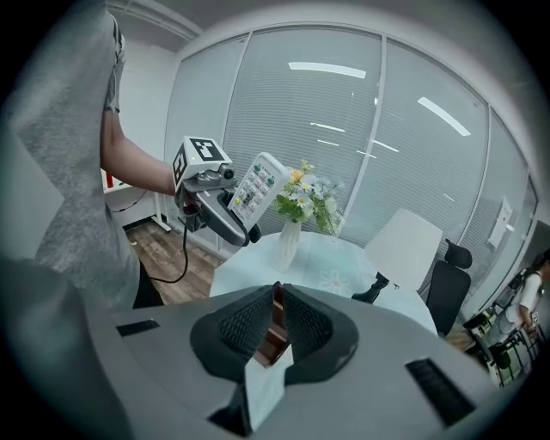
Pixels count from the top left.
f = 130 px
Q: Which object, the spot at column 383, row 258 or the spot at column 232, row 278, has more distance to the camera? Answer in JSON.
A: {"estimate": "spot at column 232, row 278"}
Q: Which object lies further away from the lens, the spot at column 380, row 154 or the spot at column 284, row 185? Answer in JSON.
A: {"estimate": "spot at column 380, row 154"}
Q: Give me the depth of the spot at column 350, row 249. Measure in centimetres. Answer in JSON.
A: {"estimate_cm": 75.5}
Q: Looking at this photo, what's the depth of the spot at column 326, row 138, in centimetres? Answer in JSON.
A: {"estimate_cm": 73.1}
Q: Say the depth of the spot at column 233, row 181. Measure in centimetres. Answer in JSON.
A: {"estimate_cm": 22.7}
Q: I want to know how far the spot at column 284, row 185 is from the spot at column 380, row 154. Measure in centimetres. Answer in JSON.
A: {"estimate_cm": 88.8}
